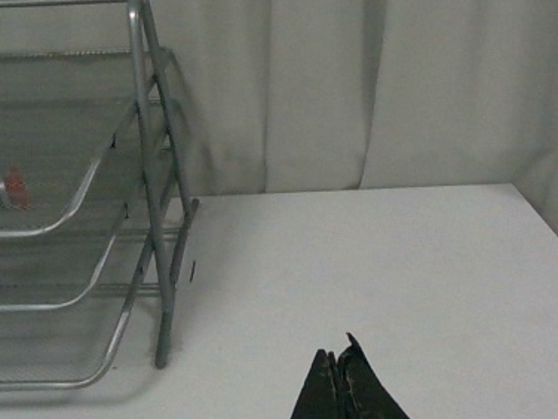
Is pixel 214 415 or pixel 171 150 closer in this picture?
pixel 214 415

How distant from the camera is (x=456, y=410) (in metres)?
0.434

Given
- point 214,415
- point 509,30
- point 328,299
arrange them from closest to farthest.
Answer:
point 214,415
point 328,299
point 509,30

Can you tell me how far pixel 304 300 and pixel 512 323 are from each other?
0.604 ft

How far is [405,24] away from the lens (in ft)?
2.066

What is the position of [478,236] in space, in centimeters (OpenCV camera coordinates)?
(21.6, 3.0, 64.3)

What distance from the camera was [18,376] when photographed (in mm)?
467

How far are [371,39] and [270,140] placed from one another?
159mm

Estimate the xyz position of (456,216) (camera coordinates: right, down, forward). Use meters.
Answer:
(0.203, 0.008, 0.683)

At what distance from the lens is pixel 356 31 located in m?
0.638

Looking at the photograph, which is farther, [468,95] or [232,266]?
[468,95]

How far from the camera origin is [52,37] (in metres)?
0.612

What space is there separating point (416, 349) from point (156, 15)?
41.9 cm

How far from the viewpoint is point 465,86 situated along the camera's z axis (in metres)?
0.682

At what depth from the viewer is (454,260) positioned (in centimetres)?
60.5

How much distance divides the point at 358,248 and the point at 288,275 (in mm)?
88

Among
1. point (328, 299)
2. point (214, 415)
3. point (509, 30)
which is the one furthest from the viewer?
point (509, 30)

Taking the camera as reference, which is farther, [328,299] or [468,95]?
[468,95]

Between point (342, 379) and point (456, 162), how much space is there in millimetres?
683

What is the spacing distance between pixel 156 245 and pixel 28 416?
0.541 feet

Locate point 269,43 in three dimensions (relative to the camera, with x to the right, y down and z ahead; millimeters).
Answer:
(-11, -179, 645)

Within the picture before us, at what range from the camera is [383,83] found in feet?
2.183

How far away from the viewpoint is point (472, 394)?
1.465 ft
